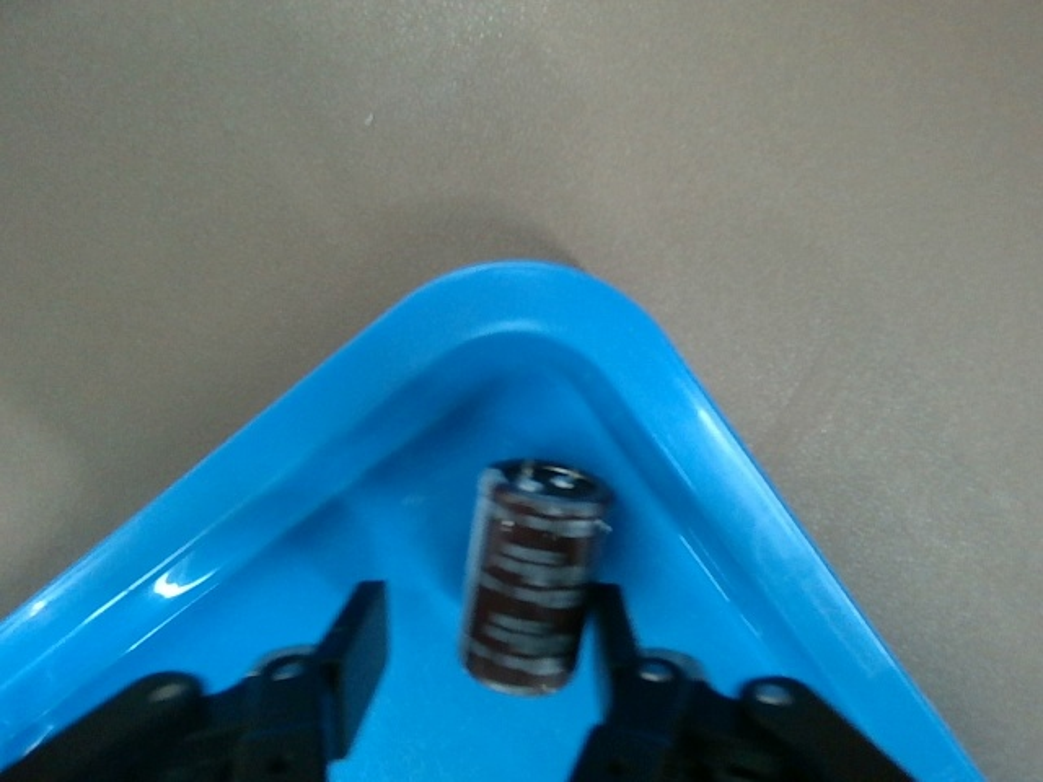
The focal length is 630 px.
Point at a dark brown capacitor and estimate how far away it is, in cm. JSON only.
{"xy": [532, 571], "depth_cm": 12.8}
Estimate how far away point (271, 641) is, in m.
0.173
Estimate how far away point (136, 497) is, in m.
0.174
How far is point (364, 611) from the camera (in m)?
0.142
